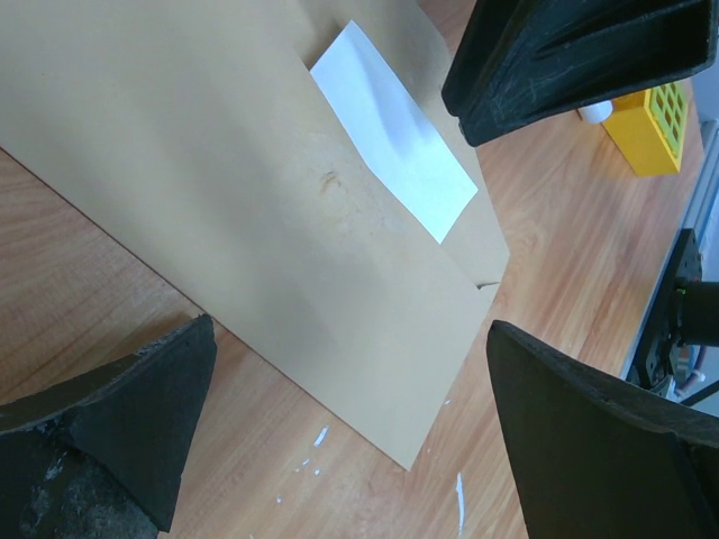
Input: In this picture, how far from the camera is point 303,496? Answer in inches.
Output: 7 inches
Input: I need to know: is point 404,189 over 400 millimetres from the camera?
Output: no
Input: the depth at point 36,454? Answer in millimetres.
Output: 65 millimetres
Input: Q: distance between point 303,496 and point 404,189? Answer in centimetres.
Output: 13 centimetres
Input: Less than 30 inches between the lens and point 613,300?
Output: yes
